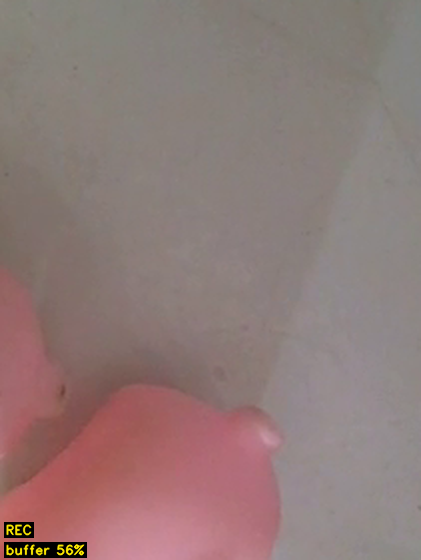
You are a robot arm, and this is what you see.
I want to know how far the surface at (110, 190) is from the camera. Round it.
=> Roughly 11 cm.
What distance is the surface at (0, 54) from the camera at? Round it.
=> Somewhere near 11 cm.
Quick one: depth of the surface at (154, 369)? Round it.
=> About 11 cm.
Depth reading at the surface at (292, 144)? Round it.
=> It's about 11 cm away.
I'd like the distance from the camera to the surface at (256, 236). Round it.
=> Approximately 11 cm.
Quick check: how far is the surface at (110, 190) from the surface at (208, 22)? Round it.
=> Approximately 3 cm.
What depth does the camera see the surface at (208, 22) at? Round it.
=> Roughly 11 cm from the viewpoint.
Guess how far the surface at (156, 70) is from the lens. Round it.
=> Maybe 11 cm.
